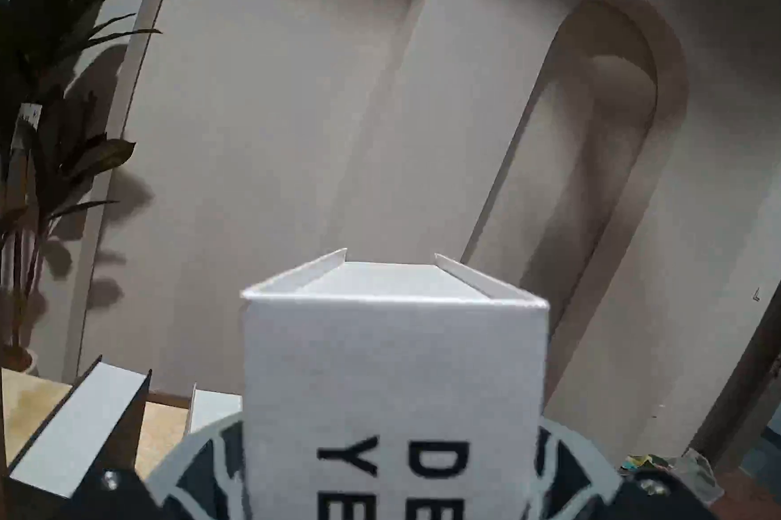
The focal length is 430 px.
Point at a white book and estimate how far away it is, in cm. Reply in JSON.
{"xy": [393, 398], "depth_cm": 7.6}
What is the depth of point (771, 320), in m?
2.794
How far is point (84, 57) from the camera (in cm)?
111.0
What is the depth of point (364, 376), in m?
0.076
